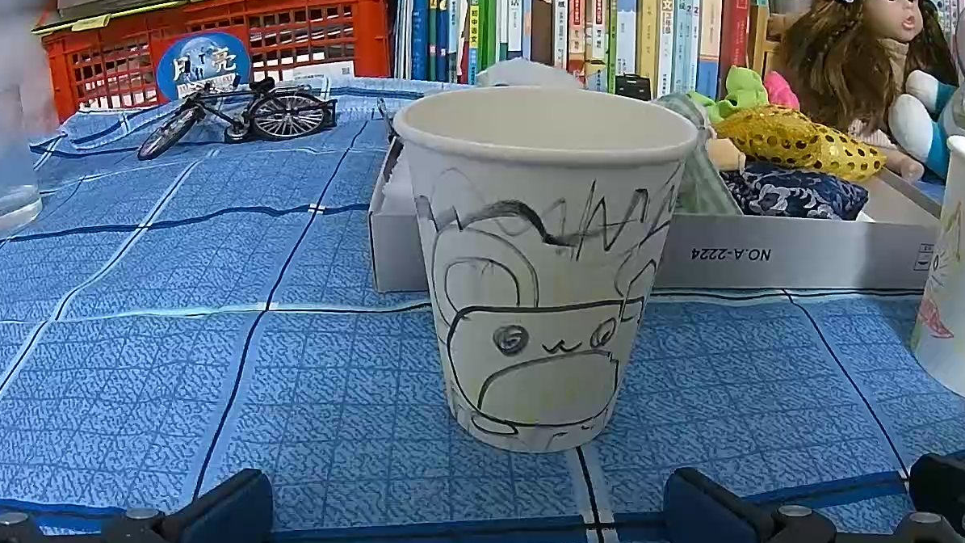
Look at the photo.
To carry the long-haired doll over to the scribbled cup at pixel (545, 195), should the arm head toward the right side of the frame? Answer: no
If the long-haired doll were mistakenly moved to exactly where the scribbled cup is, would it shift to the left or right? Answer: left
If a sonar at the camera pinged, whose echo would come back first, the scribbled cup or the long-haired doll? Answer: the scribbled cup
